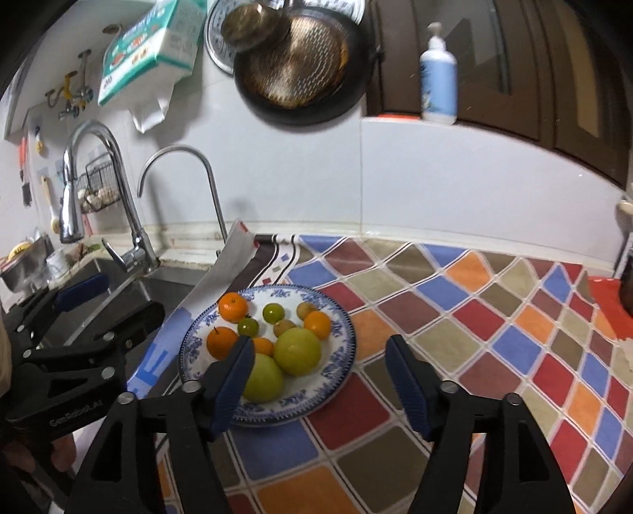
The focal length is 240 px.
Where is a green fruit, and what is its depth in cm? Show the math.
Pixel: (297, 346)
Opposite edges: (281, 334), (314, 367)
Apparent size = sqrt((314 - 281)^2 + (367 - 334)^2) = 47 px
Actual size ≈ 4.7 cm
Depth = focal length * actual size / apparent size = 240 * 4.7 / 47 = 24.0 cm
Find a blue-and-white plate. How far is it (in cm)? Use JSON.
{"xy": [306, 393], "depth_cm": 21.9}
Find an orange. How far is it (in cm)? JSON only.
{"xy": [232, 306], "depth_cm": 30.2}
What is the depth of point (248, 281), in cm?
40.1
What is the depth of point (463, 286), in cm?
35.3
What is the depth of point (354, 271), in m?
0.409
